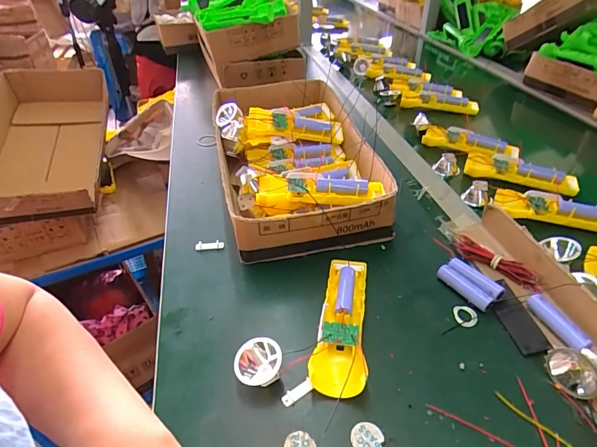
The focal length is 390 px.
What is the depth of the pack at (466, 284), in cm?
43.7
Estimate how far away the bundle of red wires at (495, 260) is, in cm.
45.9
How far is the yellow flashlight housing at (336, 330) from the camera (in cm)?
39.9
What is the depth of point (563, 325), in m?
0.383
